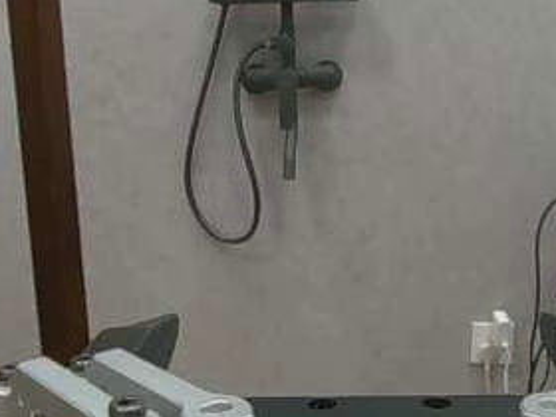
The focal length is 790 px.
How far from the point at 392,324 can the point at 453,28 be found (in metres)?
0.610

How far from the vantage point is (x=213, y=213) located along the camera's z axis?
1.606 metres

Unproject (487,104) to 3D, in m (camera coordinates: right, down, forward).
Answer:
(0.410, -0.204, 1.501)

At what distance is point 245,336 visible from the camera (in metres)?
1.659

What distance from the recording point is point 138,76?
5.118 feet

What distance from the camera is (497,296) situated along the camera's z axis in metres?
1.583

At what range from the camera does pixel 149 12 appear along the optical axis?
153.0 cm

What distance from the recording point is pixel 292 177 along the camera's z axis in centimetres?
147.0

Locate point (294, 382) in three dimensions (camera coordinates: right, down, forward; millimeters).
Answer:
(38, 360, 1664)

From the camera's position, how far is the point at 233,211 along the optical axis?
63.04 inches

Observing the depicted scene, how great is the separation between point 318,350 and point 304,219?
0.280 metres

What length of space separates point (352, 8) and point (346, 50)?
81 millimetres

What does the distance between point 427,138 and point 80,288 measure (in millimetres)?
876

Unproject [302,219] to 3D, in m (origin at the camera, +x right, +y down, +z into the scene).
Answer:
(0.052, 0.020, 1.590)

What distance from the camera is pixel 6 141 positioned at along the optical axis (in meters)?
1.600

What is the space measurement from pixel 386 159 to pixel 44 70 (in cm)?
89.1

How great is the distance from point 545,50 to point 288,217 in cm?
60.0

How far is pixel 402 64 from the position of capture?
1501mm
